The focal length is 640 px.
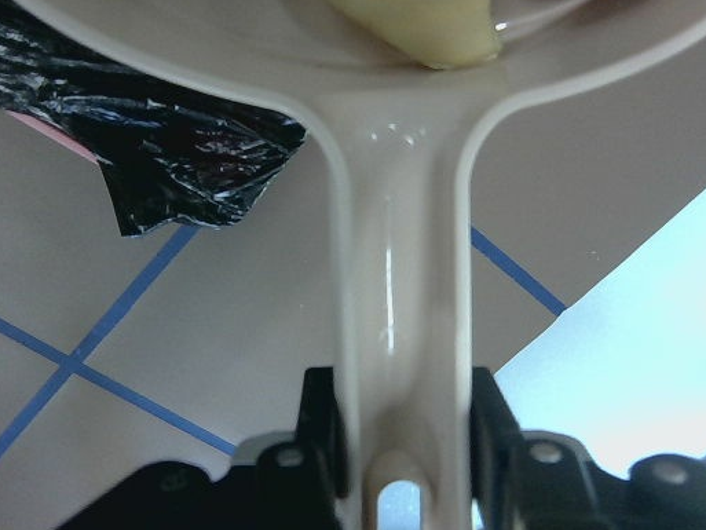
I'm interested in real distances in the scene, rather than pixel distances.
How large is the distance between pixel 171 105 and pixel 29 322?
0.214 metres

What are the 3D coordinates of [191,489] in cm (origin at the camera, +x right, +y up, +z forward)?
(-2.5, -3.5, 10.0)

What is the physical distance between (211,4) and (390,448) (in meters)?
0.119

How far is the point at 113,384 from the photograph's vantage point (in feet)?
1.380

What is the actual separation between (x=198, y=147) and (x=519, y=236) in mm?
231

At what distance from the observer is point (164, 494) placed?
0.098m

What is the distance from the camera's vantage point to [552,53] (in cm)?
15.5

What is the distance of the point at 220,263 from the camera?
39.4 cm

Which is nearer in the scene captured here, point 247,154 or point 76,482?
point 247,154

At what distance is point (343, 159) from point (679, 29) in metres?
0.079

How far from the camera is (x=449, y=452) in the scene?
0.138m

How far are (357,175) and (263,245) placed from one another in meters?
0.260

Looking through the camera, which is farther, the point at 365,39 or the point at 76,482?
the point at 76,482

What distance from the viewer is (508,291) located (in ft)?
1.414

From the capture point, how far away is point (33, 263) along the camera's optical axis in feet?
1.236

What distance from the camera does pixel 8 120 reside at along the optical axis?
0.340m

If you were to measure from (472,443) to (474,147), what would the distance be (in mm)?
63

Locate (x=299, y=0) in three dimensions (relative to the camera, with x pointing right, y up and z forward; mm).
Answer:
(-14, 69, 165)

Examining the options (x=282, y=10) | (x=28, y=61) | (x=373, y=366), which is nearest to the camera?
(x=373, y=366)

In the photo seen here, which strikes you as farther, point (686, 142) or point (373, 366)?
point (686, 142)

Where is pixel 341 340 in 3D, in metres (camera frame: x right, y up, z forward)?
(-0.002, -0.017, 0.141)

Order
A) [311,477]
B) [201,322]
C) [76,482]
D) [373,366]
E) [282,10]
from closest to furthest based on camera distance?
1. [311,477]
2. [373,366]
3. [282,10]
4. [201,322]
5. [76,482]

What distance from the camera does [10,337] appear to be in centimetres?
39.6
